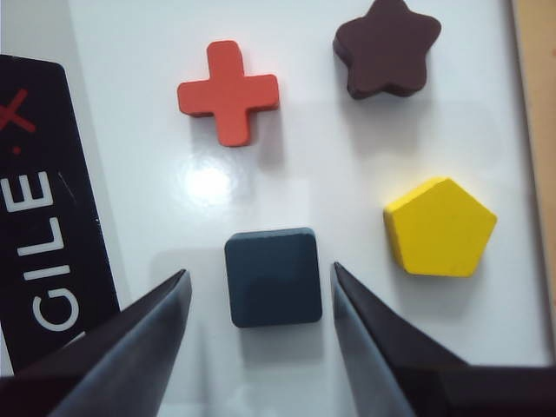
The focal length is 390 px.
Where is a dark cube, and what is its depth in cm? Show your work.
Location: (271, 265)
Opposite edges: (269, 231), (277, 324)
Span in the image = √((277 - 269)² + (324 - 231)²) = 93 px
True span ≈ 3.5 cm
Distance = focal length · true span / span in the image = 390 · 3.5 / 93 = 14.7 cm
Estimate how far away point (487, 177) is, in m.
0.15
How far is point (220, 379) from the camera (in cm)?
17.0
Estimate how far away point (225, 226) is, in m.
0.16
